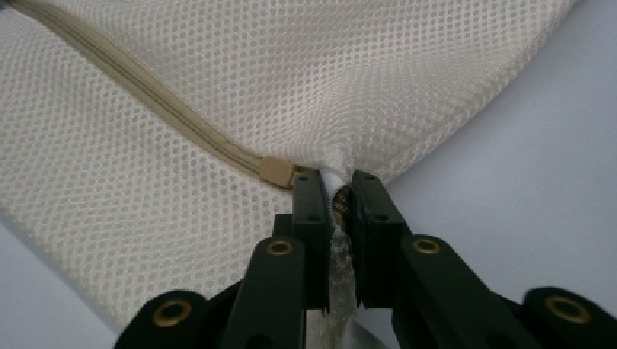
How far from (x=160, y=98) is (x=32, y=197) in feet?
0.221

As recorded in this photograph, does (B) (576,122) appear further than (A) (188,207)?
Yes

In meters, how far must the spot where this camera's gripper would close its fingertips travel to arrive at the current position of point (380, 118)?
0.033

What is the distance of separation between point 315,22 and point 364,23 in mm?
26

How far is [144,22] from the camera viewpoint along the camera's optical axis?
0.521 feet

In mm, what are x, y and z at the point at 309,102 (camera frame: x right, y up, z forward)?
(1, 34, 151)

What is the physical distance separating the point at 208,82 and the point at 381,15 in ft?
0.320

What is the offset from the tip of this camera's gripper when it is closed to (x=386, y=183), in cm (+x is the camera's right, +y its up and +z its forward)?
(2.2, 0.3, 1.4)

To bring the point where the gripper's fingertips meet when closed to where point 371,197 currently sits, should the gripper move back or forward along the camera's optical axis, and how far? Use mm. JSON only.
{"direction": "back", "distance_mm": 28}

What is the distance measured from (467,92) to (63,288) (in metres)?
0.168

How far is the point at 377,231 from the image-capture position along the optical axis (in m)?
0.073

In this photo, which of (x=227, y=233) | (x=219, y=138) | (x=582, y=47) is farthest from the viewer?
(x=582, y=47)

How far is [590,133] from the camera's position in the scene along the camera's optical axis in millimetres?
154

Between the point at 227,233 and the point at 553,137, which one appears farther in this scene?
the point at 553,137

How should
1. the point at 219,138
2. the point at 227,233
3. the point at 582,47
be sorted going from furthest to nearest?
the point at 582,47, the point at 219,138, the point at 227,233

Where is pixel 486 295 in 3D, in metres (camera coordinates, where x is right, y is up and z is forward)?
(0.030, -0.021, 0.053)

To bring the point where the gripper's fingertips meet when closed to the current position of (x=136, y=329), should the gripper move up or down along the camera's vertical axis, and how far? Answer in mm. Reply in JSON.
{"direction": "down", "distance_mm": 19}

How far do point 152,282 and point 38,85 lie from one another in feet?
0.468

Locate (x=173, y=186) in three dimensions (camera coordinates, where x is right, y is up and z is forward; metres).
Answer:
(-0.055, -0.005, 0.131)

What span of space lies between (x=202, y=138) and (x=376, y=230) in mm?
97

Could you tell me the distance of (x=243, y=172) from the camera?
0.129m

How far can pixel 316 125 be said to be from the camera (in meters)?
0.126

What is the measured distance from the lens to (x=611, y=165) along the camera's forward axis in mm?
145

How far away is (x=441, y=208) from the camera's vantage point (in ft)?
0.451

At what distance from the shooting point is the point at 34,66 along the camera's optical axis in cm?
17.3

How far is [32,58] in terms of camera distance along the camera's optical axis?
175 mm
